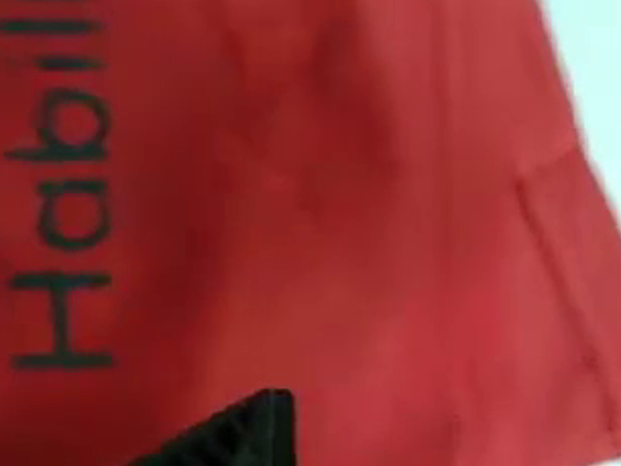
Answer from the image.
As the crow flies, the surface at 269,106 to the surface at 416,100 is 28 millimetres.
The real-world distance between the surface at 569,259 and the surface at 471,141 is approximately 30 millimetres.
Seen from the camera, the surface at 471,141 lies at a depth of 176 millimetres.
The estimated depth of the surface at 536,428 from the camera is 176 millimetres.
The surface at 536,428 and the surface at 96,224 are 93 millimetres apart.
